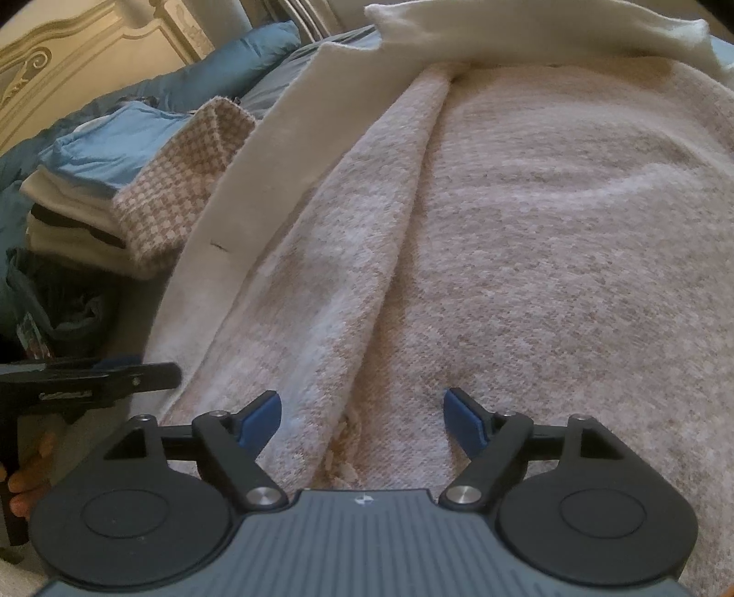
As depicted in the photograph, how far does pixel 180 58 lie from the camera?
980mm

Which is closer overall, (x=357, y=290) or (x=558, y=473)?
(x=558, y=473)

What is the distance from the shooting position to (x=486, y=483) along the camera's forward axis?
63 mm

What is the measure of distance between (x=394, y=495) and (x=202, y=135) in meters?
0.43

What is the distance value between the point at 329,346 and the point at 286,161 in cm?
22.7

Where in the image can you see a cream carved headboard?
(87, 51)

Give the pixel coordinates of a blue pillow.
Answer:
(216, 74)

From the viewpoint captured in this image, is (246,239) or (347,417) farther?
(246,239)

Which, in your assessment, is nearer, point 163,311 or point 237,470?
point 237,470

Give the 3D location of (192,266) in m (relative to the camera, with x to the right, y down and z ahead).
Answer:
(-0.169, -0.049, 0.297)

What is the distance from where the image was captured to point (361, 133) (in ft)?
1.09

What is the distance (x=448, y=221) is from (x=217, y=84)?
2.724ft

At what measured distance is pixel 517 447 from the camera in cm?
7.7

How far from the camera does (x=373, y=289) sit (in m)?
0.20

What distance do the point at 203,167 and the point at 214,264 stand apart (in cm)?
13.9

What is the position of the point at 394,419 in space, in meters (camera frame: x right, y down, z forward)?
(0.014, 0.055, 0.177)

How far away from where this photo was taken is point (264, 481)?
64 millimetres

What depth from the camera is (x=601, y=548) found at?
3.8 cm

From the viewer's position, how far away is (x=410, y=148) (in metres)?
0.26
